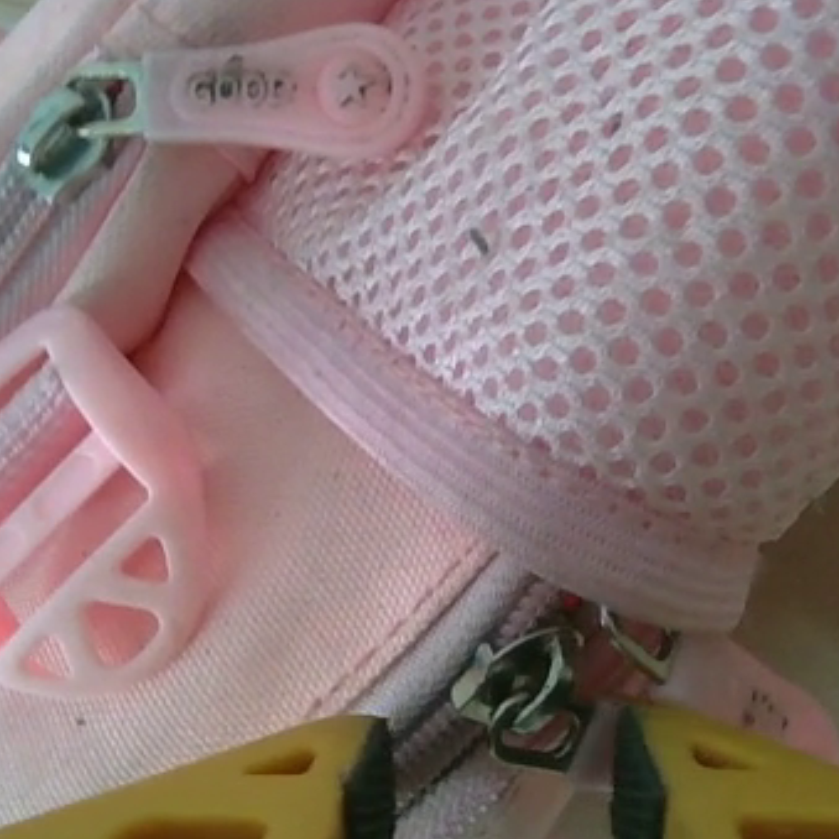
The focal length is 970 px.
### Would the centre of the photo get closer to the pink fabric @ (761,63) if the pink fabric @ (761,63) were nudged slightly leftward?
yes

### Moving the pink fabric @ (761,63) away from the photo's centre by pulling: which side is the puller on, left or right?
right

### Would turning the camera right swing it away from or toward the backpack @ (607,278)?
toward

